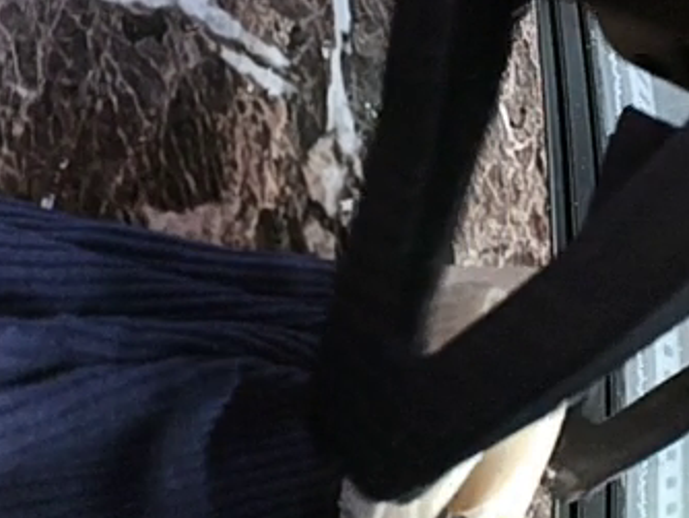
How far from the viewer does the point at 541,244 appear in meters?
0.199

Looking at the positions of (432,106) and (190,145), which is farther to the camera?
(190,145)

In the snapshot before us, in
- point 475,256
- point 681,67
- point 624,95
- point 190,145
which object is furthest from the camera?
point 624,95

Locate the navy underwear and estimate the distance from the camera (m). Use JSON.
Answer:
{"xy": [7, 461], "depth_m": 0.068}

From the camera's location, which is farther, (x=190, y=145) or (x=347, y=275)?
(x=190, y=145)

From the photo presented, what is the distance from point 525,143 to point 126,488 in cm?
15.6

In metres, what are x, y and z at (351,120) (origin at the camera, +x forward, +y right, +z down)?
(0.139, 0.001, -0.027)

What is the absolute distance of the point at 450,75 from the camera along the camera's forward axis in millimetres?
77

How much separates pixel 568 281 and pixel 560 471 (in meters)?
0.065

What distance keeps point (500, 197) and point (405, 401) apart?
0.381ft

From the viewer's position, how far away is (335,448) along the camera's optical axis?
0.083 m

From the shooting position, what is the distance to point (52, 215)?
3.30 inches

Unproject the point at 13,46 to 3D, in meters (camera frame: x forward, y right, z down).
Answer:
(0.084, -0.045, -0.027)

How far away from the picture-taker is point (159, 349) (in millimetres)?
90

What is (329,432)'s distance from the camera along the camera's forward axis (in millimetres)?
84

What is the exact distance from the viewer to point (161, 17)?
0.345 feet

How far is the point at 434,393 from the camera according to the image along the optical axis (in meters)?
0.075
